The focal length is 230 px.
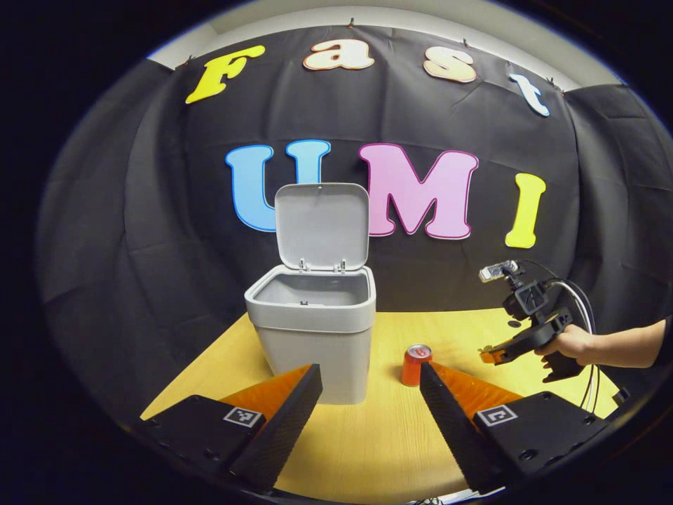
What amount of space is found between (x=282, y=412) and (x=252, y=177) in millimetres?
692

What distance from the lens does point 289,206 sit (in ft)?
1.497

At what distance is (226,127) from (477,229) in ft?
2.999

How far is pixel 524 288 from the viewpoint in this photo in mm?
286

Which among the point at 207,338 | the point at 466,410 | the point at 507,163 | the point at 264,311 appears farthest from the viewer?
the point at 207,338

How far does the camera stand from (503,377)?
37.0 centimetres

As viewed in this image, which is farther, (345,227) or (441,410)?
(345,227)

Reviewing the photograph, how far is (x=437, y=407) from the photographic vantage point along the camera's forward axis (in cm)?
8.5

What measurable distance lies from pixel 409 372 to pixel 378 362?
0.129m

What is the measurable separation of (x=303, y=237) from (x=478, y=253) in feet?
1.855

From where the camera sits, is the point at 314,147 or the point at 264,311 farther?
the point at 314,147

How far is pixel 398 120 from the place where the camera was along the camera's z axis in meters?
0.533

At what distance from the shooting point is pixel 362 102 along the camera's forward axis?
0.528 m

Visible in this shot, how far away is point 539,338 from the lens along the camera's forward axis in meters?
0.215

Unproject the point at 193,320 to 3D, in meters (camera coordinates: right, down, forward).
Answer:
(-0.630, 0.317, 0.777)

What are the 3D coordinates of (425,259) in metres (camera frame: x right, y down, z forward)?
(0.288, 0.026, 0.682)

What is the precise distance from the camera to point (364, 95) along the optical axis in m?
0.517

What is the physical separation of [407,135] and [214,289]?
92.9cm

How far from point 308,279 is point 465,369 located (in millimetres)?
490

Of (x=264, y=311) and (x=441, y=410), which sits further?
(x=264, y=311)

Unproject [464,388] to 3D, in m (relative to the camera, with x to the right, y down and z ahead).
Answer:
(0.066, 0.084, 0.085)

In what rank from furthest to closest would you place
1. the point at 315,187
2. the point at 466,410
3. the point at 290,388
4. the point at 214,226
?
1. the point at 214,226
2. the point at 315,187
3. the point at 290,388
4. the point at 466,410

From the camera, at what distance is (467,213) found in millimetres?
597
